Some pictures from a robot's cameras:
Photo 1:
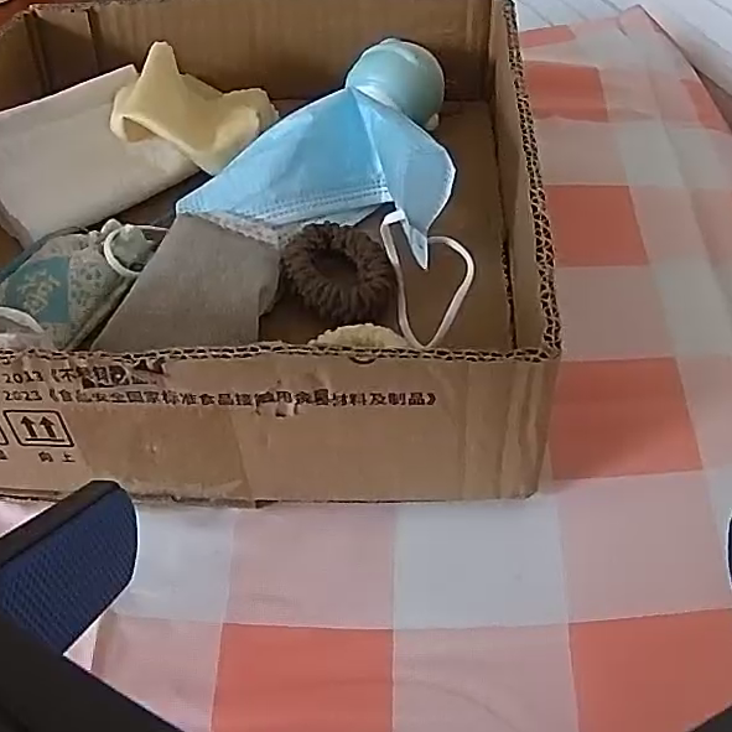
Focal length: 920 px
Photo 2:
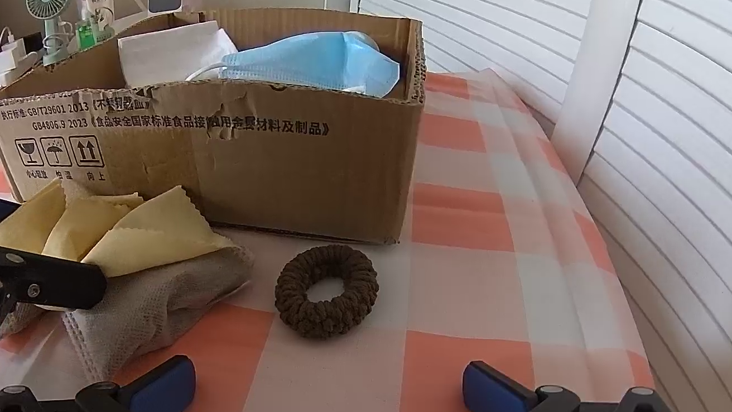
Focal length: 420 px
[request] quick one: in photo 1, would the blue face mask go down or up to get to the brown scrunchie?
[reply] down
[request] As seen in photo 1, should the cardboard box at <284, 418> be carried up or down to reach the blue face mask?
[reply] up
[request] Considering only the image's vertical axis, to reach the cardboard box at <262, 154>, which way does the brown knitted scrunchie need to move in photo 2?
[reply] up
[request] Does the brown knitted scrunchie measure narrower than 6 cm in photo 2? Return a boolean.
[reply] true
